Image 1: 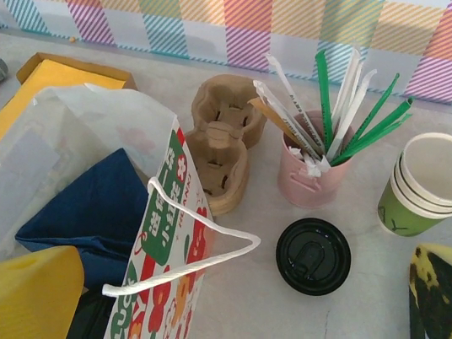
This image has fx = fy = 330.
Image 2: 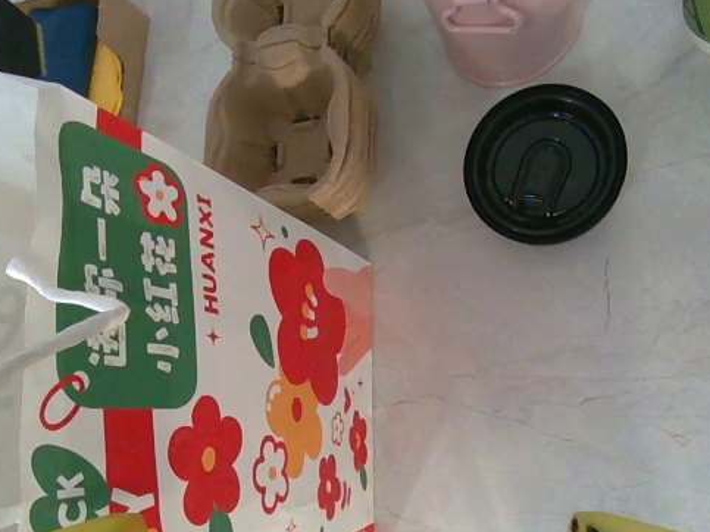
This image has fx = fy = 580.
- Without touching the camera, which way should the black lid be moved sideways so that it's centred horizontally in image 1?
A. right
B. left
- B
